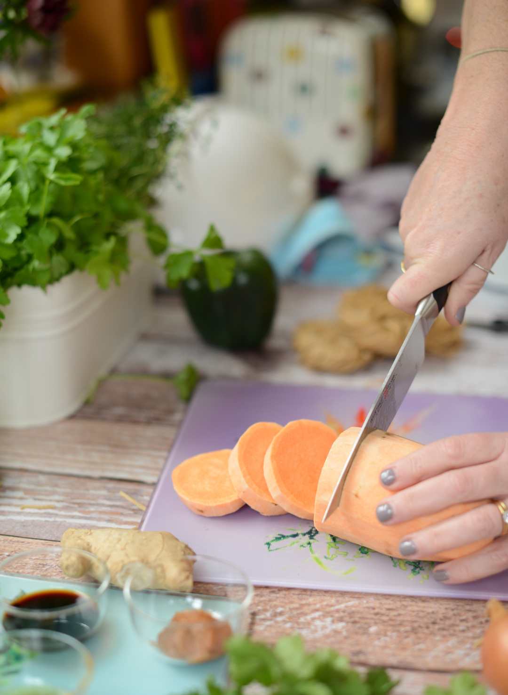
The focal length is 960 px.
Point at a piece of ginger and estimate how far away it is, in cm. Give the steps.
Pixel: (132, 552)
Edges: (60, 541), (192, 567)
Size in the image = √((192 − 60)² + (567 − 541)²) = 135 px
Real size ≈ 8.3 cm
Depth = focal length × real size / size in the image = 960 × 8.3 / 135 = 59.0 cm
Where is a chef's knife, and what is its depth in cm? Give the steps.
Pixel: (395, 381)
Edges: (324, 521), (445, 285)
Size in the image = √((445 − 324)² + (521 − 285)²) = 265 px
Real size ≈ 17.9 cm
Depth = focal length × real size / size in the image = 960 × 17.9 / 265 = 64.8 cm
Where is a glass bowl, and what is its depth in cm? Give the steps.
Pixel: (190, 611)
Edges: (132, 619), (250, 601)
Size in the image = √((250 − 132)² + (619 − 601)²) = 119 px
Real size ≈ 6.9 cm
Depth = focal length × real size / size in the image = 960 × 6.9 / 119 = 55.7 cm
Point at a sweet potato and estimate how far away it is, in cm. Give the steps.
Pixel: (372, 493)
Edges: (328, 456), (452, 558)
Size in the image = √((452 − 328)² + (558 − 456)²) = 161 px
Real size ≈ 10.0 cm
Depth = focal length × real size / size in the image = 960 × 10.0 / 161 = 59.6 cm
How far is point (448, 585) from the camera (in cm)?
60.4
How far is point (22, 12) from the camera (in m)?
0.790
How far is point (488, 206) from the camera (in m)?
0.648
